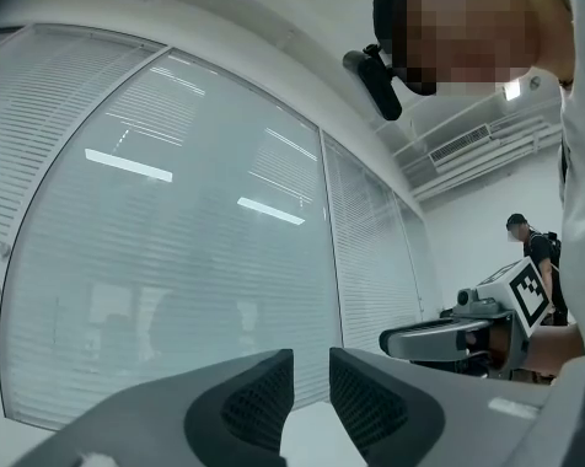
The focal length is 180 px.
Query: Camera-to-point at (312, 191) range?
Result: 92.2 centimeters.
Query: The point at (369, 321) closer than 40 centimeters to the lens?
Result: No.
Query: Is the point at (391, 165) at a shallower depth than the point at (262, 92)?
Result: No.
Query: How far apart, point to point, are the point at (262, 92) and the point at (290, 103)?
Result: 20.2 centimeters.
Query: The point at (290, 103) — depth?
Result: 112.7 centimeters.
